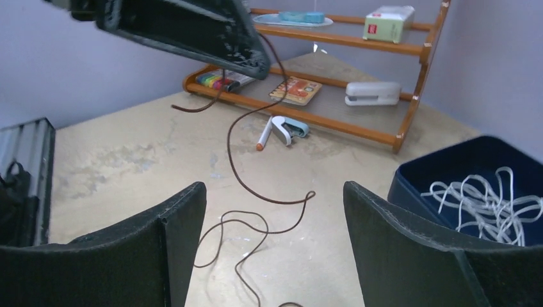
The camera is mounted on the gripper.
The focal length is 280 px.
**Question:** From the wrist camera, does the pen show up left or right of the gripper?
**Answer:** left

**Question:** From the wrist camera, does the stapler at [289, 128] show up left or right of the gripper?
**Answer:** right

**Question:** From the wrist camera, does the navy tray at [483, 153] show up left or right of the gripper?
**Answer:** right

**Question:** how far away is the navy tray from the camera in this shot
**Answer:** 0.424 m

